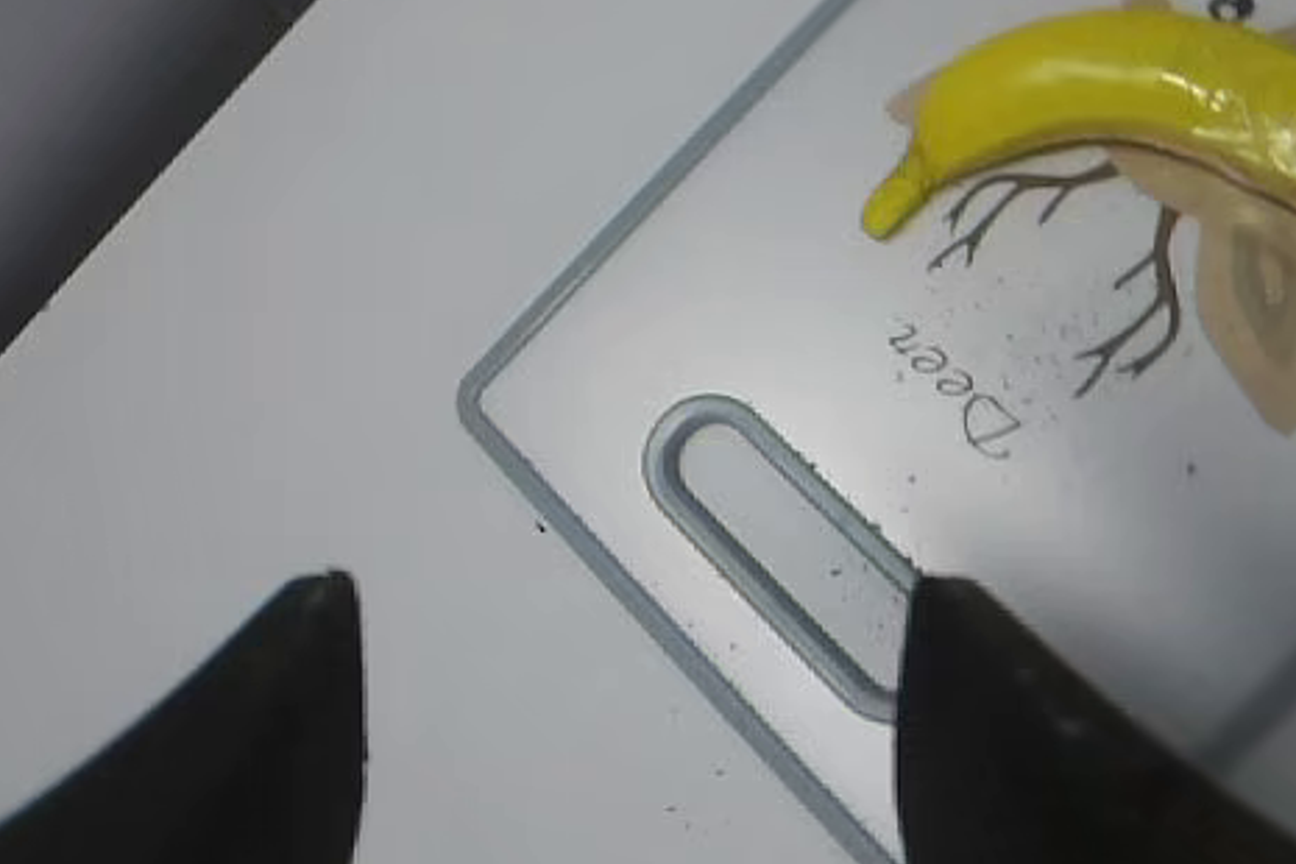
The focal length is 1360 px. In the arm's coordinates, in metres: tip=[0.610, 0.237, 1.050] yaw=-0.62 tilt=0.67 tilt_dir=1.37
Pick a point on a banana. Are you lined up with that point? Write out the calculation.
Banana: pixel (1213, 93)
Where the gripper would land if it went straight down: (918, 674)
Gap right in the image: about 0.082 m
Gap up in the image: about 0.141 m
Image right, in the arm's axes = (cos(yaw), sin(yaw)) = (cos(-0.62), sin(-0.62)) = (0.814, -0.581)
Image up, in the arm's axes = (-sin(yaw), cos(yaw)) = (0.581, 0.814)
Move = gap right * image right + gap up * image up = 0.082 * (0.814, -0.581) + 0.141 * (0.581, 0.814) = (0.149, 0.067) m
New position = tip + move = (0.610, 0.237) + (0.149, 0.067) = (0.759, 0.304) m
Distance to move = sqrt(0.149^2 + 0.067^2) = 0.163 m
Lined up (within 0.02 m)? 0.163 >= 0.02, so no
